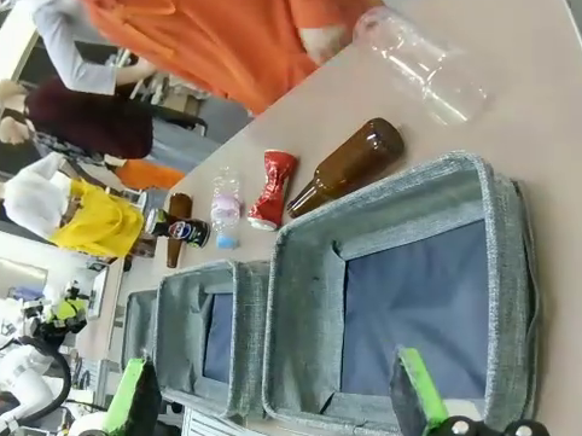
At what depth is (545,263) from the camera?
32.5 centimetres

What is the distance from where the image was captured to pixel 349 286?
0.517 metres

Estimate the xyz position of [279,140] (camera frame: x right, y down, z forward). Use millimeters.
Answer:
(-20, -140, 787)

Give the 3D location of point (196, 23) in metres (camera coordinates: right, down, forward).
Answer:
(-0.169, -0.360, 0.740)

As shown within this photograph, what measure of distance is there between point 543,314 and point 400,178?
0.175 m

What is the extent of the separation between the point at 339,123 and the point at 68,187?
2.500m

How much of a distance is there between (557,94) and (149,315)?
1006mm

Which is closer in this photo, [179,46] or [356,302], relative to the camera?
[356,302]

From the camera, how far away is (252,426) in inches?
23.61

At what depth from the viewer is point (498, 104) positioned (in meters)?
0.408

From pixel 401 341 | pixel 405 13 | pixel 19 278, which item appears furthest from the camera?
pixel 19 278

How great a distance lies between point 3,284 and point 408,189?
17.438 feet

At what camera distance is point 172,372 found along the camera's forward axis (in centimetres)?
76.1

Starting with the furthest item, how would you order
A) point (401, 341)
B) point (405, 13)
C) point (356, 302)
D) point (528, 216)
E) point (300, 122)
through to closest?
point (300, 122) > point (405, 13) > point (356, 302) > point (401, 341) > point (528, 216)

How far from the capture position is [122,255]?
2876 mm

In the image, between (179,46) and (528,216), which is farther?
(179,46)

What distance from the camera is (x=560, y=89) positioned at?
13.67 inches

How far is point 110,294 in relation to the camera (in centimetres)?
279.7

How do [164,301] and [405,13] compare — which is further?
[164,301]

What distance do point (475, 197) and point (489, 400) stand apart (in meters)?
0.199

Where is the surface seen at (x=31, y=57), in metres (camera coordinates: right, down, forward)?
(-3.044, -1.985, 4.352)

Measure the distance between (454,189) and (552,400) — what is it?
0.205 metres

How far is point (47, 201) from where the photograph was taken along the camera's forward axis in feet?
8.002
